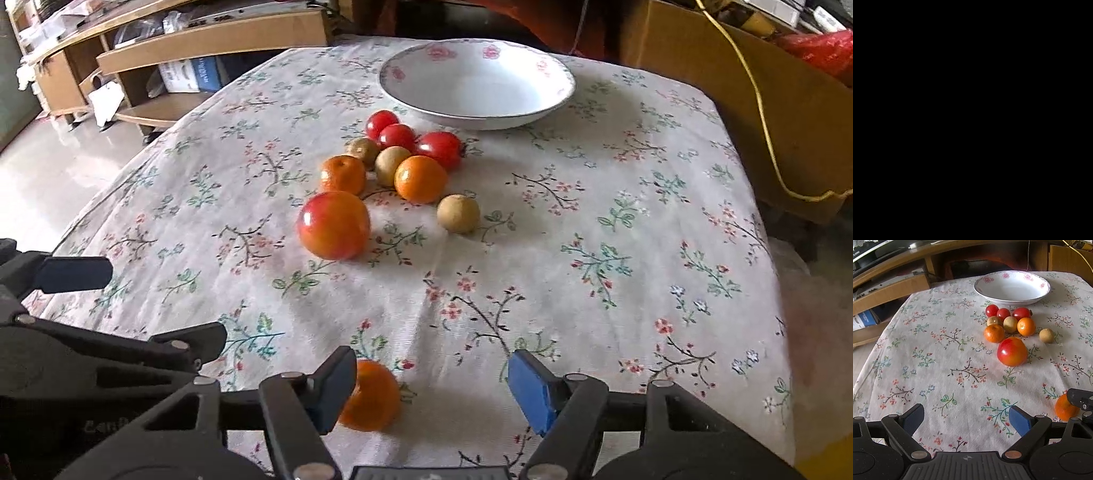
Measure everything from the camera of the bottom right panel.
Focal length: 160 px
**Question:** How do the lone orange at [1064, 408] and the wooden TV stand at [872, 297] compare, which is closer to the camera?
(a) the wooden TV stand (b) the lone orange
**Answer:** (b)

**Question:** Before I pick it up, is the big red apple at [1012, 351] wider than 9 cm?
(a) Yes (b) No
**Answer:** (b)

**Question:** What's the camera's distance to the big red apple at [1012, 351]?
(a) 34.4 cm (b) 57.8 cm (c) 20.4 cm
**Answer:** (c)

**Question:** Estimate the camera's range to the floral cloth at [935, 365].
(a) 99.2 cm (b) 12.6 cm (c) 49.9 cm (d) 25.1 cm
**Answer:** (d)

